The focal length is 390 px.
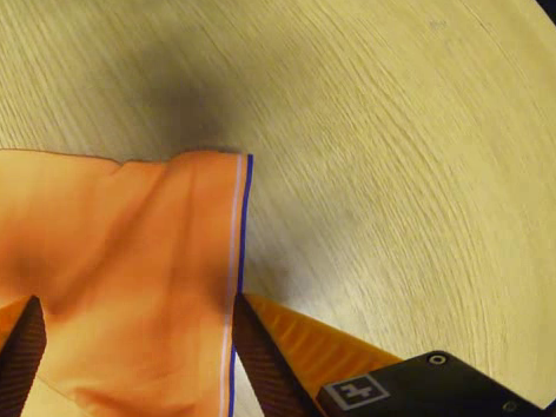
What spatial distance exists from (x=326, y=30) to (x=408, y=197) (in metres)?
0.104

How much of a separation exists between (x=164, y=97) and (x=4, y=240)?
10.4 centimetres

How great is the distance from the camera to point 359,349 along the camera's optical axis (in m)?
0.118

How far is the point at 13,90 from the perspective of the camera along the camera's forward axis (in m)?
0.135

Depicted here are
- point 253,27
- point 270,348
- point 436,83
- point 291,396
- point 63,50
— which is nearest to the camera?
point 291,396

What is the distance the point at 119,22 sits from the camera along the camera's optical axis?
150 mm

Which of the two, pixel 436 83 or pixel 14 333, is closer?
pixel 14 333

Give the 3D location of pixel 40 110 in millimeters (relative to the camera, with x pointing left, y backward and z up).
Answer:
(104, -139, 49)

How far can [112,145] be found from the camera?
0.149m

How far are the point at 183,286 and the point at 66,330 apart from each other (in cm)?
5.5

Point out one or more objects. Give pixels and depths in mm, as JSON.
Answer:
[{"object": "pale wooden worktop", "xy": [371, 100], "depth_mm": 185}, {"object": "orange polo shirt", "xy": [77, 230], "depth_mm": 142}]

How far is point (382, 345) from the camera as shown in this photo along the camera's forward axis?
18.4 centimetres

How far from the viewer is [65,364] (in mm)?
134

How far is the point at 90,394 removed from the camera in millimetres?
135

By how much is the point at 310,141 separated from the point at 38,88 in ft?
0.429

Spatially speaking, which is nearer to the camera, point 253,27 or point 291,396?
point 291,396

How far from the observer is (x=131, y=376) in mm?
142

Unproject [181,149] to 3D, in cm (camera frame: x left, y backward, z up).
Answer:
(4.2, -16.0, 3.0)
